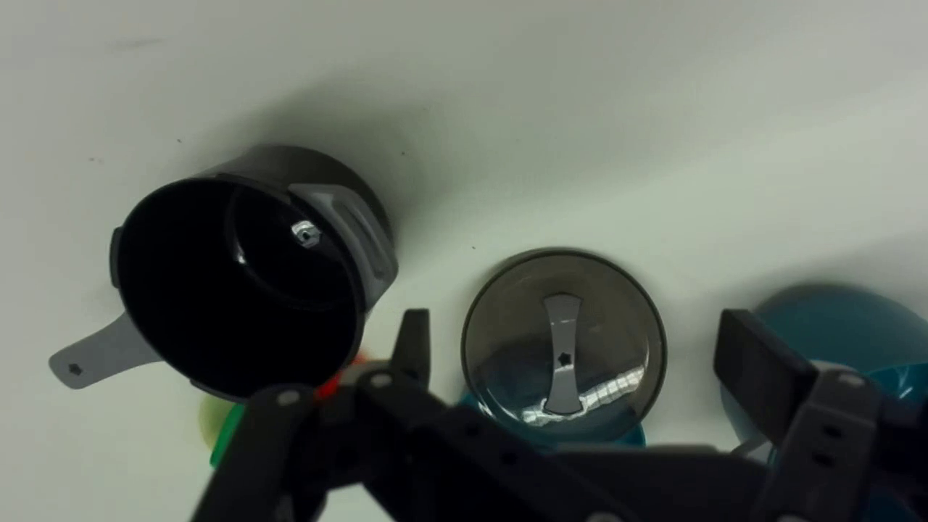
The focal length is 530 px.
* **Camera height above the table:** 11 in
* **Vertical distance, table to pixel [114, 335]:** 3 in
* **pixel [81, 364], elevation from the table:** 3 in
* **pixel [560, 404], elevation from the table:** 1 in
